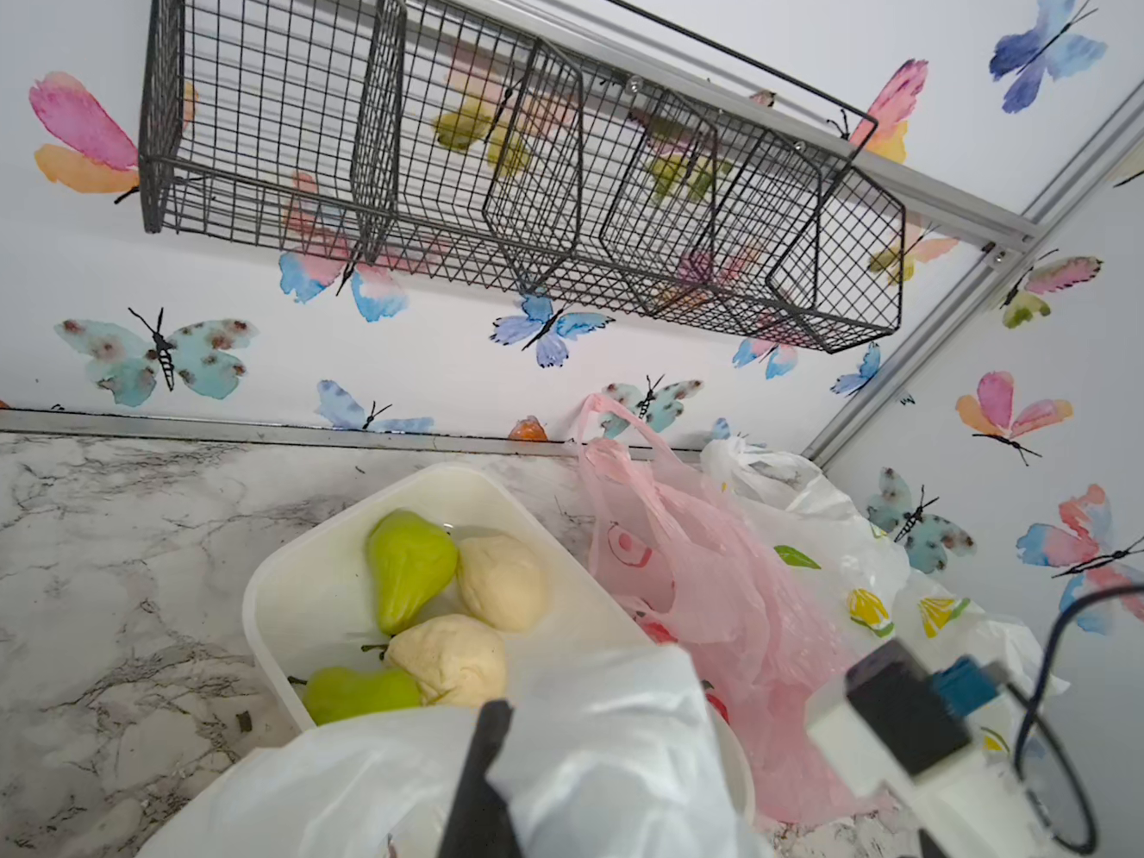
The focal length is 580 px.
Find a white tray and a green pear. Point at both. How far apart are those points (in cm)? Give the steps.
White tray: at (311, 623), depth ≈ 46.2 cm
Green pear: at (409, 547), depth ≈ 46.1 cm
Difference in the image plane ≈ 9.6 cm
Depth difference = 46.2 − 46.1 = 0.1 cm
Total distance = √(difference in the image plane² + depth difference²) = √(9.6² + 0.1²) = 9.6 cm
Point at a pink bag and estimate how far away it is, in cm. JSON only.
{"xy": [679, 559], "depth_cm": 45.8}
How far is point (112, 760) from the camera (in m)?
0.36
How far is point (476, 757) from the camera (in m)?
0.08
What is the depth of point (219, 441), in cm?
55.7
